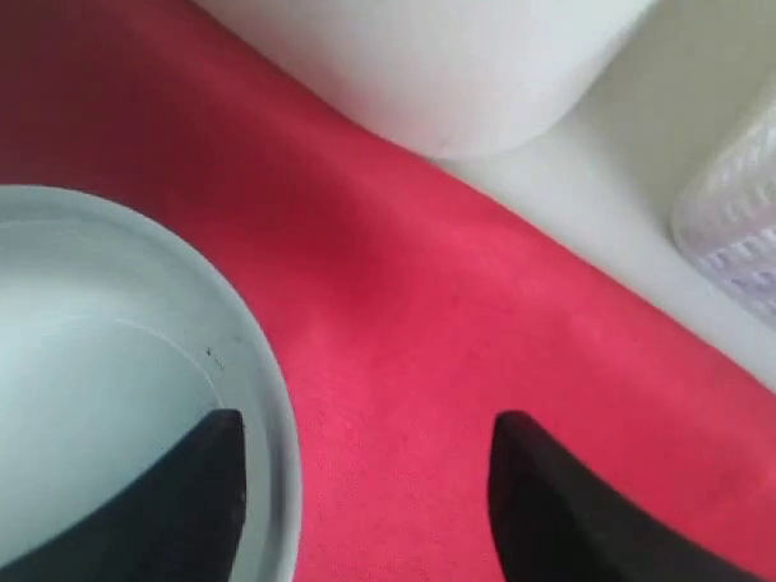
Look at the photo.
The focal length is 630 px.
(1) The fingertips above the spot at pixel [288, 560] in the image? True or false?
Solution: True.
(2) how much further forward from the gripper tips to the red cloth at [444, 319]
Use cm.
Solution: Still 5.5 centimeters.
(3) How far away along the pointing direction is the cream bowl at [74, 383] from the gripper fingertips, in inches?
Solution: Something like 2.0 inches.
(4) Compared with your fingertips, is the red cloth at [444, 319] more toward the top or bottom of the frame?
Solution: The red cloth at [444, 319] is closer to the top edge than the fingertips.
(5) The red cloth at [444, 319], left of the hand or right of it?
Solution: That's right.
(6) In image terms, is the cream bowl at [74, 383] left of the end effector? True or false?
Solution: true
